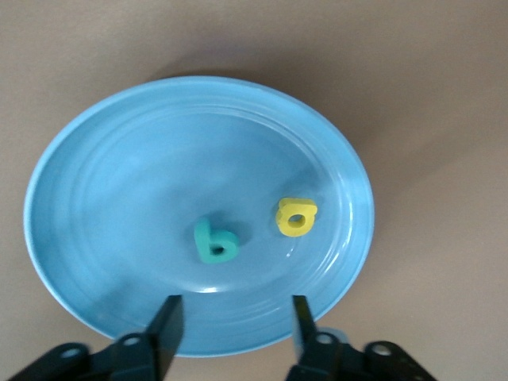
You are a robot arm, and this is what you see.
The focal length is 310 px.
Q: Do you know how far the fingertips are from the blue plate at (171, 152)? In inches, please.
A: 3.6 inches.
